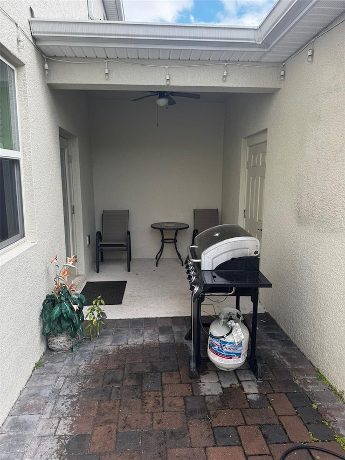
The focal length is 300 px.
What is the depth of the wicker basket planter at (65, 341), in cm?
258.8
